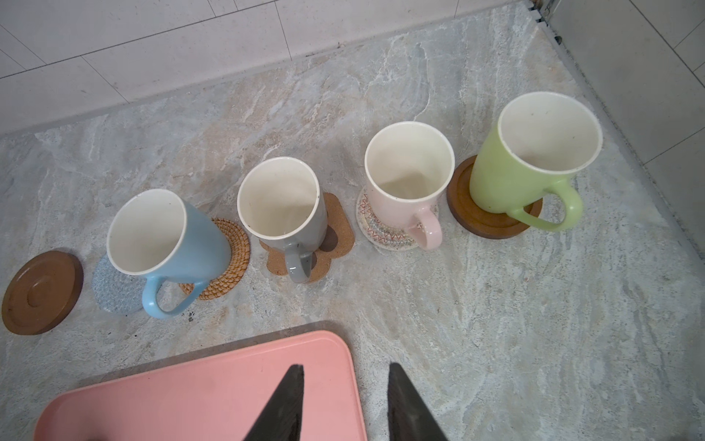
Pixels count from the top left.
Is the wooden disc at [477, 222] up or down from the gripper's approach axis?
down
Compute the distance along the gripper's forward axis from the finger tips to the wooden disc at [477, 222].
21.7 centimeters
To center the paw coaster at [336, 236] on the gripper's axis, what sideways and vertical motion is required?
1.0 centimeters left and 6.1 centimeters down
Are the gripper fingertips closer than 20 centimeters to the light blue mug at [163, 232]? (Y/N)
N
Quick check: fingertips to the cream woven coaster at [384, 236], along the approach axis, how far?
22.1 centimeters
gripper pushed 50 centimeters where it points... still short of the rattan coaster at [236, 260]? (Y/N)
N
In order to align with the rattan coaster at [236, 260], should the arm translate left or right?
left
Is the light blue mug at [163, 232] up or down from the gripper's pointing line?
down
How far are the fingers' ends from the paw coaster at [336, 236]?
23.7 centimeters
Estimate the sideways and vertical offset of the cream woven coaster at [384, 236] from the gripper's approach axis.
5.3 centimeters right and 5.7 centimeters down
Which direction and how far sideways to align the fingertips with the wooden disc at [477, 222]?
16.5 centimeters right
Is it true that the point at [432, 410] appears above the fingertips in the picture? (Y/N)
N
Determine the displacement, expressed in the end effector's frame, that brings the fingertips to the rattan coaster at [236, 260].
14.5 centimeters left, 9.1 centimeters down and 22.1 centimeters forward
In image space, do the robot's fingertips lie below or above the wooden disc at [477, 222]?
below
